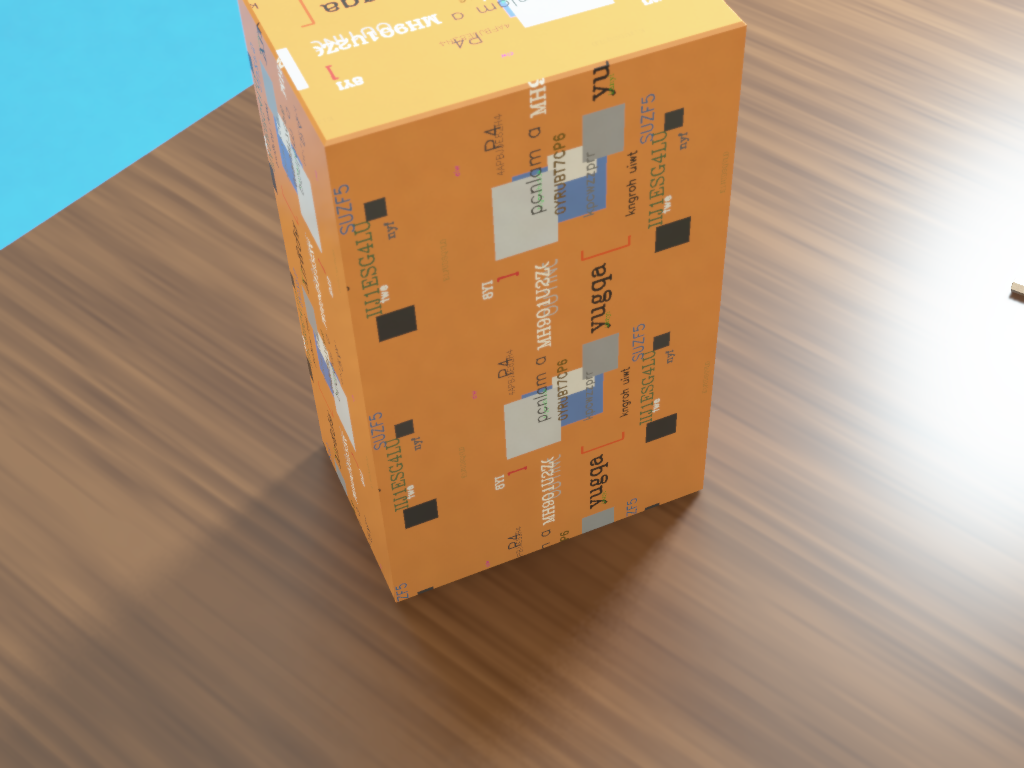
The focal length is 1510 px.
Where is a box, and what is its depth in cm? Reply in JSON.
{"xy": [502, 257], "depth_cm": 33.7}
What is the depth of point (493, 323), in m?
0.351
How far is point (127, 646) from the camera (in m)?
0.405
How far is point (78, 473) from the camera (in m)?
0.447
